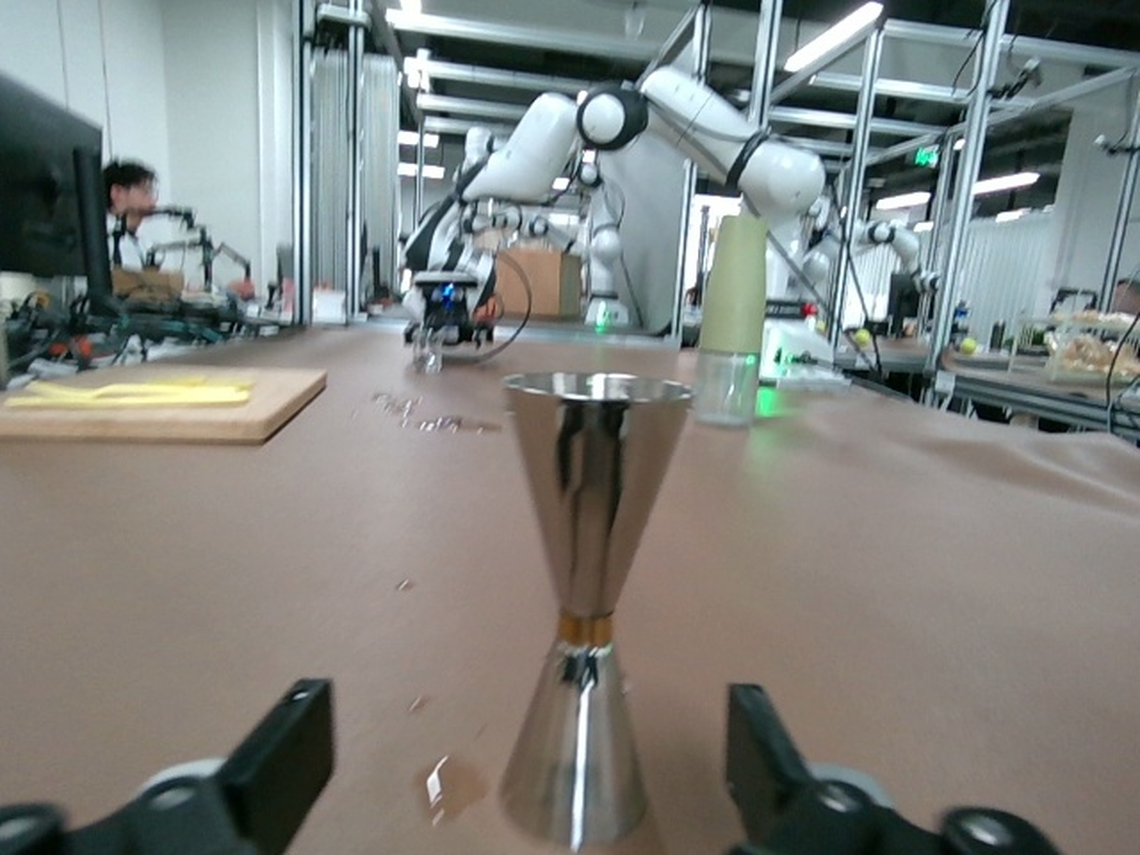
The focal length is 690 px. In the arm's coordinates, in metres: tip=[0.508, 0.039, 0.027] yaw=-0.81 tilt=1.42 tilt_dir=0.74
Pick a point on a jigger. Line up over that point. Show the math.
Jigger: pixel (590, 588)
Going straight down, the gripper lands at: (526, 844)
Error right in the image ~ 0.013 m
Error up in the image ~ 0.015 m
Image right, in the arm's axes = (cos(yaw), sin(yaw)) = (cos(-0.81), sin(-0.81)) = (0.689, -0.724)
Image up, in the arm's axes = (-sin(yaw), cos(yaw)) = (0.724, 0.689)
Move = error right * image right + error up * image up = 0.013 * (0.689, -0.724) + 0.015 * (0.724, 0.689) = (0.020, 0.001) m
Goal = tip + move = (0.508, 0.039) + (0.020, 0.001) = (0.528, 0.040) m
Distance to move = sqrt(0.020**2 + 0.001**2) = 0.02002 m
Lined up to begin with (within 0.02 m)? 0.02002 >= 0.02, so no
